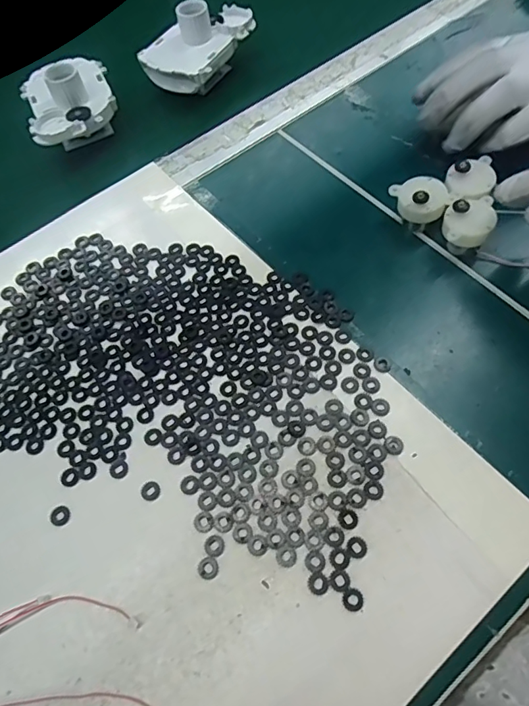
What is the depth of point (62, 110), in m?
0.378
